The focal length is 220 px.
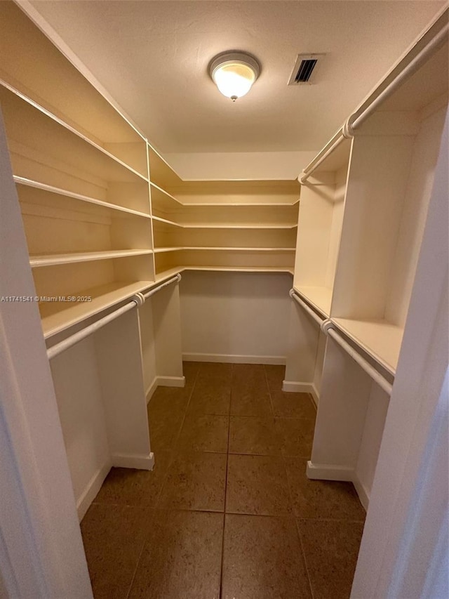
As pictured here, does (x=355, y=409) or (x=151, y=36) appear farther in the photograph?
(x=355, y=409)

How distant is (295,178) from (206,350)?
2295 millimetres

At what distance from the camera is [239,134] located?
2.06m

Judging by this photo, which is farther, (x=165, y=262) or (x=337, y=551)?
(x=165, y=262)

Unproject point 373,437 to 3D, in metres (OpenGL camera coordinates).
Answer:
(0.90, -0.83, -1.36)

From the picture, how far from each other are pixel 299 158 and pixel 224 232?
1110 millimetres

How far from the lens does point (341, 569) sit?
1.11m

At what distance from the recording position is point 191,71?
1.31 meters

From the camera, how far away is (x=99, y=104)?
3.36 feet

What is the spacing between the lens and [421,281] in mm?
527

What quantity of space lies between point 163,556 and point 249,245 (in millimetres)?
2562

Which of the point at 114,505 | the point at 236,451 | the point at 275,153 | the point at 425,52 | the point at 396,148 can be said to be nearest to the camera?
the point at 425,52

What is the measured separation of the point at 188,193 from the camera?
8.52 feet

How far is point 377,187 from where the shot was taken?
1.14 metres

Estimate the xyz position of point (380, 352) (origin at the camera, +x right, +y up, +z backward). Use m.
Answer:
(0.61, -0.21, -0.88)

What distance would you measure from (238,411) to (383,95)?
2.31 meters

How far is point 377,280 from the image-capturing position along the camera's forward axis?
1.24 meters

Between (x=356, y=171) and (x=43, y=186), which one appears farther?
(x=356, y=171)

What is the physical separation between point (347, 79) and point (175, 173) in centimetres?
142

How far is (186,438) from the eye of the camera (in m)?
1.86

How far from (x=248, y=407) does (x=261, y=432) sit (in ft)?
1.04

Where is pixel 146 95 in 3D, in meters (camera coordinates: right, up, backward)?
(-0.53, 1.39, -1.53)

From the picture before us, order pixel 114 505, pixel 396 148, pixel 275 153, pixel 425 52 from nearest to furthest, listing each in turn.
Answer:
1. pixel 425 52
2. pixel 396 148
3. pixel 114 505
4. pixel 275 153
